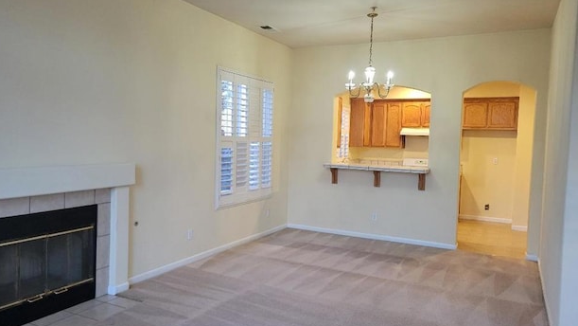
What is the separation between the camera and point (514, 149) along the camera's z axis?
785cm

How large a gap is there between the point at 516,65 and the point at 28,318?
19.7 ft

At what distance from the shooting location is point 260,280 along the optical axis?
4475 mm

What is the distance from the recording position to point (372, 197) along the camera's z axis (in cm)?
654

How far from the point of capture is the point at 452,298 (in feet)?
13.6

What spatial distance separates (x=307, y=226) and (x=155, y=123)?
3.44m

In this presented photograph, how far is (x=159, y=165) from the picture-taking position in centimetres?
447

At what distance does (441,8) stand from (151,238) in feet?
13.0

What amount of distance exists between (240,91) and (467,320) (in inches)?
148

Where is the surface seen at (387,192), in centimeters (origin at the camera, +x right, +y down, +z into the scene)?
(148, 45, 643)

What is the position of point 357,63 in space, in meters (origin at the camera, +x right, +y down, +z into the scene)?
(1.05, -1.52, 6.54)

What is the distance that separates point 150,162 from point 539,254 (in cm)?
470

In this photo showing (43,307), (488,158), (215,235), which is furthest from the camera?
(488,158)

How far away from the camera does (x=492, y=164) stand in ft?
26.2

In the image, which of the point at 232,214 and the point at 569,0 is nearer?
the point at 569,0

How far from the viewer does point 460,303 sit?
4.00 metres

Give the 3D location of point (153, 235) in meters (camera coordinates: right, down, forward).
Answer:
(-1.42, 0.76, 4.47)

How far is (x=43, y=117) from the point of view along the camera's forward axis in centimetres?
331

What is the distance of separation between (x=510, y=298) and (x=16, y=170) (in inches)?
175

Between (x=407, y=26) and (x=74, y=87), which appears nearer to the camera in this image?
(x=74, y=87)

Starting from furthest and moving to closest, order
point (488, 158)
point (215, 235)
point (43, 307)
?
point (488, 158) > point (215, 235) > point (43, 307)

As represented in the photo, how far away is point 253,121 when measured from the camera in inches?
235

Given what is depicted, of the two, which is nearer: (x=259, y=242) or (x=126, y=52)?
(x=126, y=52)
